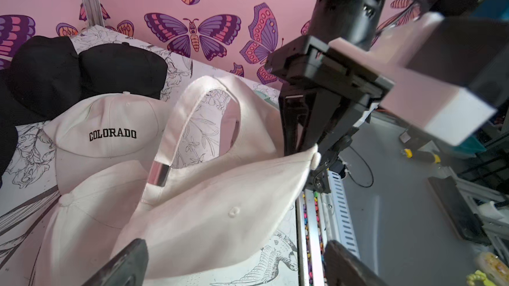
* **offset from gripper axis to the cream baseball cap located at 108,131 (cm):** 23.8 left and 6.2 down
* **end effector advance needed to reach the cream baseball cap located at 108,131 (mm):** 268
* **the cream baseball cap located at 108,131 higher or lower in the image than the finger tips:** higher
